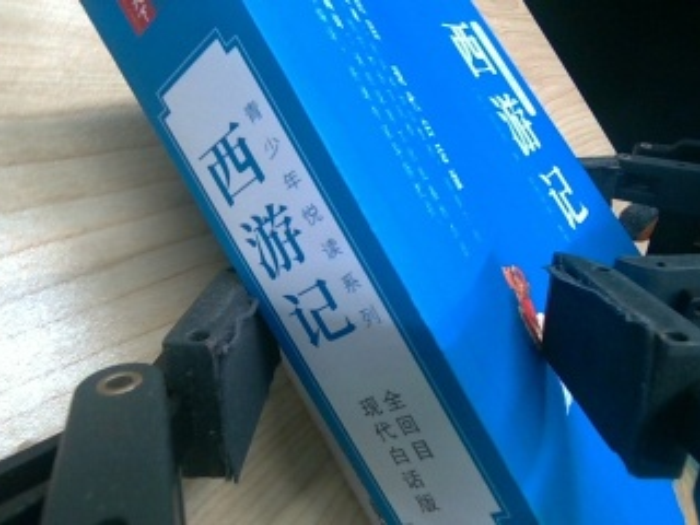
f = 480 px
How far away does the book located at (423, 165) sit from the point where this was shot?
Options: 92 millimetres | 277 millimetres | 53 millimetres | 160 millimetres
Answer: 92 millimetres
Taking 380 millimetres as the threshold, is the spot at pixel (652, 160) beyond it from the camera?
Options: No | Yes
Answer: No
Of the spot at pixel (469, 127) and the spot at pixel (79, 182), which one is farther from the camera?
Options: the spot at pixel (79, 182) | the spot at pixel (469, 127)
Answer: the spot at pixel (469, 127)
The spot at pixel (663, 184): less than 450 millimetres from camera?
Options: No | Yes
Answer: Yes
